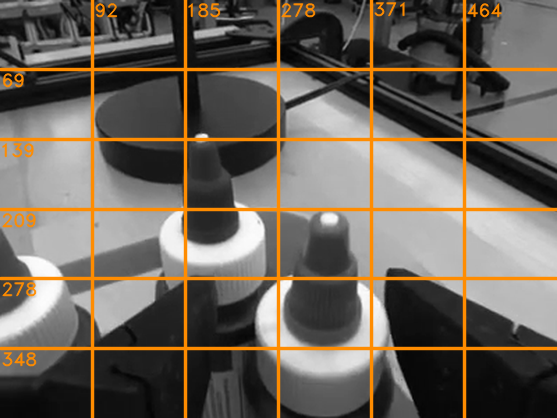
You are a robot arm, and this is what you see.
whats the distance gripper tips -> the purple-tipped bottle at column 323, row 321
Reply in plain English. Around 1.0in to the purple-tipped bottle at column 323, row 321.
